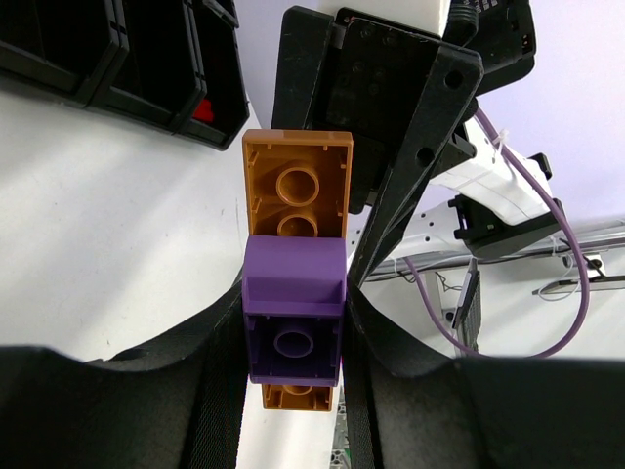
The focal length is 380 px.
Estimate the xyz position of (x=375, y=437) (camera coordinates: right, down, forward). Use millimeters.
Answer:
(11, 36, 68)

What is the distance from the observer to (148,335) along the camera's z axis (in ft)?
1.334

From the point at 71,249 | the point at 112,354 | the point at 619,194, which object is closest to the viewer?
the point at 71,249

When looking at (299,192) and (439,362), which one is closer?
(439,362)

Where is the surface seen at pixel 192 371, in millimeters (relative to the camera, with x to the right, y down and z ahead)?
(-21, 24, 69)

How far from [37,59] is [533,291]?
114.8cm

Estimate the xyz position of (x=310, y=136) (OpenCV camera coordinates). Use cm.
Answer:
(0.0, -3.0, 11.5)

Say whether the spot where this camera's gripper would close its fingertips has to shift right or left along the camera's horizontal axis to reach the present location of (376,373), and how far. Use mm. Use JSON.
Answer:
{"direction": "right", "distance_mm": 17}

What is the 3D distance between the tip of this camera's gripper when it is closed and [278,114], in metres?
0.075

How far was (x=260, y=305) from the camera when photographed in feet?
0.380

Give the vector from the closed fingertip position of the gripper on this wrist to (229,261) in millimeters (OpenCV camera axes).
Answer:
(-119, 20, 438)

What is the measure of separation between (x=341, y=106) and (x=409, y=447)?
156mm

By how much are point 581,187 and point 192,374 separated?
928 millimetres

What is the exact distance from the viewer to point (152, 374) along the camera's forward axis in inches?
2.16

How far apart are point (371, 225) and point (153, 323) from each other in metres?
0.333

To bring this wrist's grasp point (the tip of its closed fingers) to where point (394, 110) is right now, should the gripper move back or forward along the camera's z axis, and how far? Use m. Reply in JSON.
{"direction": "forward", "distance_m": 0.028}

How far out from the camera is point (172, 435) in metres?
0.062

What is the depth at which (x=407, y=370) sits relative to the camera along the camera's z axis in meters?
0.063

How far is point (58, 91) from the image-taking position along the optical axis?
1.038ft

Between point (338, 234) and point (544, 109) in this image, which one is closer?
point (338, 234)

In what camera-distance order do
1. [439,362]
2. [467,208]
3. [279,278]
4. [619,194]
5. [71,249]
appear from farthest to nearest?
[619,194], [467,208], [71,249], [279,278], [439,362]

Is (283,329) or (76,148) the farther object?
(76,148)

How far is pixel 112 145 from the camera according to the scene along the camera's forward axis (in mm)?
405

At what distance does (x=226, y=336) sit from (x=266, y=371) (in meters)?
0.039

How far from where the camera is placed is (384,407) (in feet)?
0.198

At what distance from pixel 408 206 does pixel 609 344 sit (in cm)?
126.7

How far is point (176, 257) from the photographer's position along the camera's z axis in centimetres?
47.1
